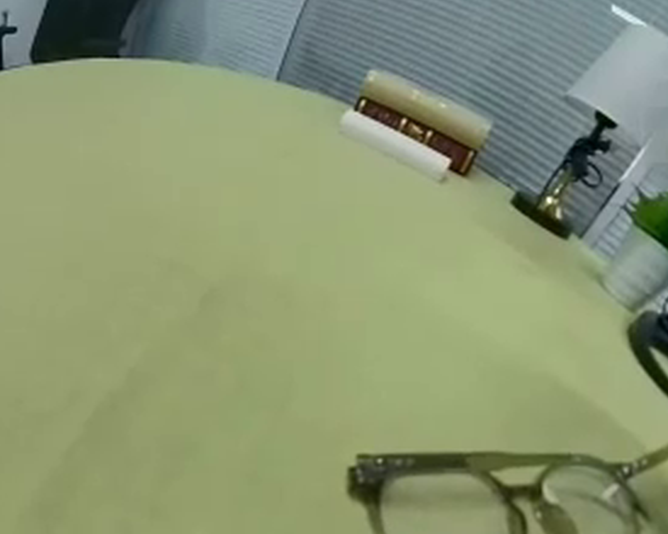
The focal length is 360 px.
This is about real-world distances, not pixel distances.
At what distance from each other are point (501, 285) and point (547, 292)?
6.9 cm

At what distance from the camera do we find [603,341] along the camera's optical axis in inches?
10.72

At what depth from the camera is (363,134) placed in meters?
0.530

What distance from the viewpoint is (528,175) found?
83.8 cm

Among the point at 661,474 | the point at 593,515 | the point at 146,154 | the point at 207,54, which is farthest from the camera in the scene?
the point at 207,54

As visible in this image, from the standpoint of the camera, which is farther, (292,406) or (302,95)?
(302,95)

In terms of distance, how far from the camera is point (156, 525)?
89mm

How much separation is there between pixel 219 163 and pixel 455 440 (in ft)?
0.900

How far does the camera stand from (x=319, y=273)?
0.718ft

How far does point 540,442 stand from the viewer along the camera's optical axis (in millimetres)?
146

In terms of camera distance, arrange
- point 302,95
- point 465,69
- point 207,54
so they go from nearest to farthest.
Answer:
point 302,95 < point 465,69 < point 207,54

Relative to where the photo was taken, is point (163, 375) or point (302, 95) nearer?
point (163, 375)

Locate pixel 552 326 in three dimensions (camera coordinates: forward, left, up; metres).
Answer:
(0.258, -0.174, -0.043)

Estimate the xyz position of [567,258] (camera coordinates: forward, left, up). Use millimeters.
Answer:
(466, -331, 26)

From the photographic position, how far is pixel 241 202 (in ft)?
0.870

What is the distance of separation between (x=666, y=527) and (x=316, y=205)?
323 millimetres

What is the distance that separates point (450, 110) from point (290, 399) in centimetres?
59.4

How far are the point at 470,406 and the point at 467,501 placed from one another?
0.052 m

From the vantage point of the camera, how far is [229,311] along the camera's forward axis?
0.172 m

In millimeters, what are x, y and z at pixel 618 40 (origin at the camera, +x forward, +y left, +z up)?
(465, -421, 413)

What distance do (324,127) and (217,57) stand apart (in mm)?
1198

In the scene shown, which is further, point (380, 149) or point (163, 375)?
point (380, 149)

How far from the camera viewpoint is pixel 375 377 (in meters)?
0.159
